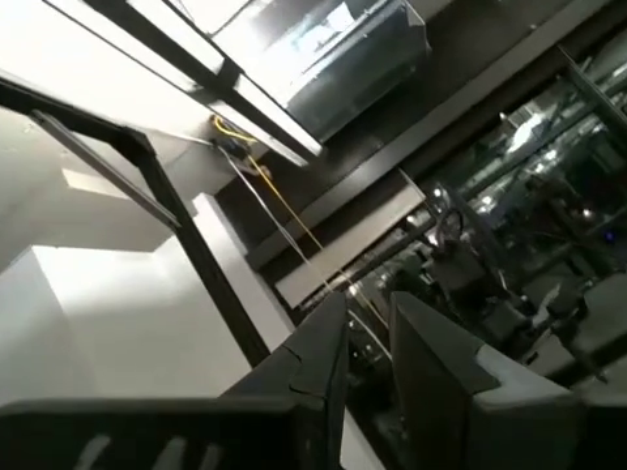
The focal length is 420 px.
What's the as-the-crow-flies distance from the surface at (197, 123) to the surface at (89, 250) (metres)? 1.419 metres.
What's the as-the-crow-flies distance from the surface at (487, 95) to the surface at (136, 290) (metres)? 3.271 metres.
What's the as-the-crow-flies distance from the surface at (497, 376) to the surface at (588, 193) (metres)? 3.893 metres.
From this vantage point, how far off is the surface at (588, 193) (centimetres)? 327.2 centimetres.
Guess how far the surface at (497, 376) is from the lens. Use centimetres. 6.2 centimetres.
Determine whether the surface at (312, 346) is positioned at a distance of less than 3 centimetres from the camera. No.
